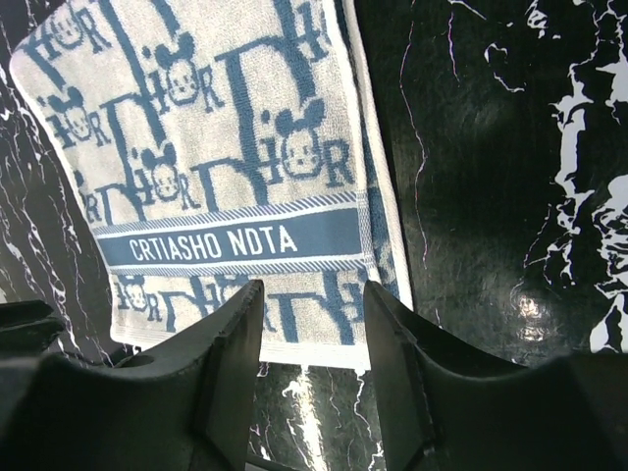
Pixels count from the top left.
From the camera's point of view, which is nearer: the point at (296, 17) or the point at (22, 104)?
point at (296, 17)

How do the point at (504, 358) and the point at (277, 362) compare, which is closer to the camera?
point at (504, 358)

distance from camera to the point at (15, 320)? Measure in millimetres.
266

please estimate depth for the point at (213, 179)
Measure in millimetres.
233

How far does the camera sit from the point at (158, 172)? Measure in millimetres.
255

